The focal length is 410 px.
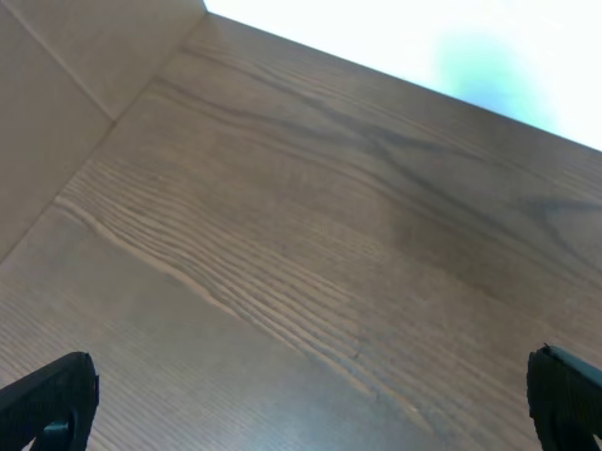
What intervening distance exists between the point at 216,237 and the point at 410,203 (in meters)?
0.23

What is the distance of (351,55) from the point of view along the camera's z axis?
0.54 m

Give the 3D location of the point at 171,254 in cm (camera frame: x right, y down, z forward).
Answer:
(-14.9, 3.4, 47.8)

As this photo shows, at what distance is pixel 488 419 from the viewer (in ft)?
1.19

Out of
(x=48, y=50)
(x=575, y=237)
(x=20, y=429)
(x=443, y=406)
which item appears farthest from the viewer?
(x=48, y=50)

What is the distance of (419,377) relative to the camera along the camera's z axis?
0.39 m

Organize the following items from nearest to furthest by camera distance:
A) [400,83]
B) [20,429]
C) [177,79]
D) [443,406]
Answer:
[20,429] → [443,406] → [400,83] → [177,79]

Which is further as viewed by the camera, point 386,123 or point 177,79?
point 177,79

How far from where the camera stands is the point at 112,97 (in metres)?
0.55

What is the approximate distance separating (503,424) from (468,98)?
359mm

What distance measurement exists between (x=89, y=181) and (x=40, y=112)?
9.8 cm

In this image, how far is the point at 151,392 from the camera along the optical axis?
42.3 centimetres

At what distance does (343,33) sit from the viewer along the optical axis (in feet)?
1.67

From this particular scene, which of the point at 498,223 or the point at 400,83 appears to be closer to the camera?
the point at 498,223

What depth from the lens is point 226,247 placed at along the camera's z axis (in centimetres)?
47.0

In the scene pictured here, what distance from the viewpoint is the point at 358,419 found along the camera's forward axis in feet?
1.25

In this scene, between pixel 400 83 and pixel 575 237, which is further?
pixel 400 83

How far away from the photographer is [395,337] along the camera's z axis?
40.3cm

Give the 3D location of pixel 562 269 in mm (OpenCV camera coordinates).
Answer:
(267, 46, 399)

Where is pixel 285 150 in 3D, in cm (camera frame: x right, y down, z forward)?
(-1.9, -9.2, 50.6)

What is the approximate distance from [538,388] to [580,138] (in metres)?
0.45

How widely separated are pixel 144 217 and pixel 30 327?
0.17 meters

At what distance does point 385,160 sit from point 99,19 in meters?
0.37
